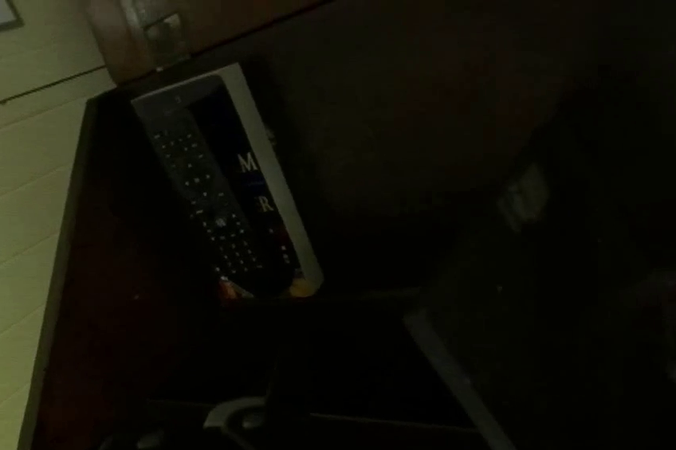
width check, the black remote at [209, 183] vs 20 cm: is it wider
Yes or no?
No.
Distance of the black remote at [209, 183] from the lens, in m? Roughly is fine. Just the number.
0.45
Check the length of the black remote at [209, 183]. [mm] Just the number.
185
